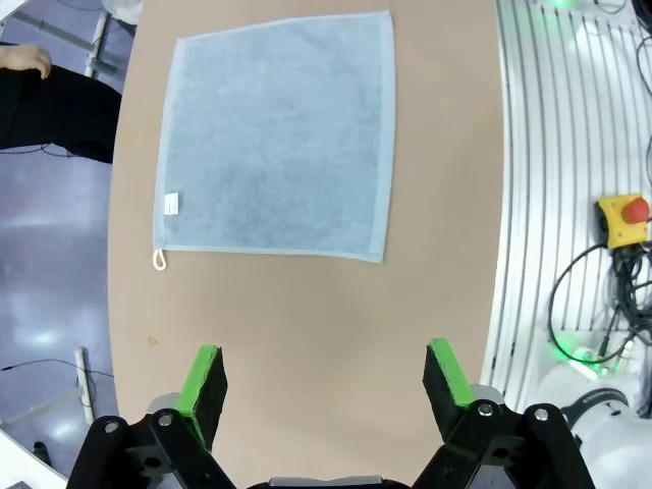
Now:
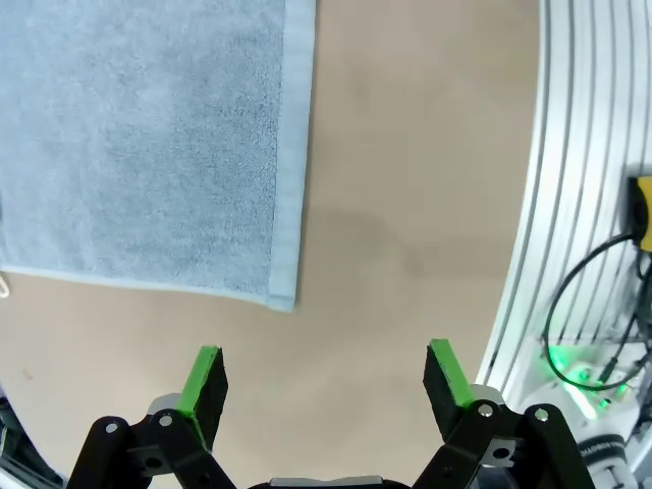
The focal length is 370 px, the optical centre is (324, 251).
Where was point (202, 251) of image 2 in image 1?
[332, 228]
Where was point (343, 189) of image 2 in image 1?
[410, 195]
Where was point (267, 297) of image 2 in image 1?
[367, 255]
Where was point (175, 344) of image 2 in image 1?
[302, 293]
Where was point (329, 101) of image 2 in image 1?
[402, 152]
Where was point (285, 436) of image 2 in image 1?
[367, 366]
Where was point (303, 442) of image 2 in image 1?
[379, 372]
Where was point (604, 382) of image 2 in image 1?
[602, 356]
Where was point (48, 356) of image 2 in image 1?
[185, 316]
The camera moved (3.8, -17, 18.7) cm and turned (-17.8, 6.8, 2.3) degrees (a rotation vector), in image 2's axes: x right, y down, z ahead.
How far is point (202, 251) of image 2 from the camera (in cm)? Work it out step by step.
In image 1: (332, 228)
Lens distortion: small
Corrected for the turn = (332, 228) rotated by (17.8, -6.8, -2.3) degrees = (283, 106)
Shift in y = 106 - 251 = -145 px
Pixels from centre = 106 - 251 = -145 px
Depth = (focal length * move down - pixels from centre * move ahead) / shift = (370 * (-17) - (-145) * 18.7) / (-145) = (-6290 - (-2711.5)) / (-145) = -3578.5 / (-145) = 24.7 cm
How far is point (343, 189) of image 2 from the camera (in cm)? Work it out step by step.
In image 1: (410, 195)
Lens distortion: small
Corrected for the turn = (410, 195) rotated by (17.8, -6.8, -2.3) degrees = (366, 67)
Shift in y = 67 - 189 = -122 px
Pixels from centre = 67 - 251 = -184 px
Depth = (focal length * move down - pixels from centre * move ahead) / shift = (370 * (-17) - (-184) * 18.7) / (-122) = (-6290 - (-3440.8)) / (-122) = -2849.2 / (-122) = 23.4 cm
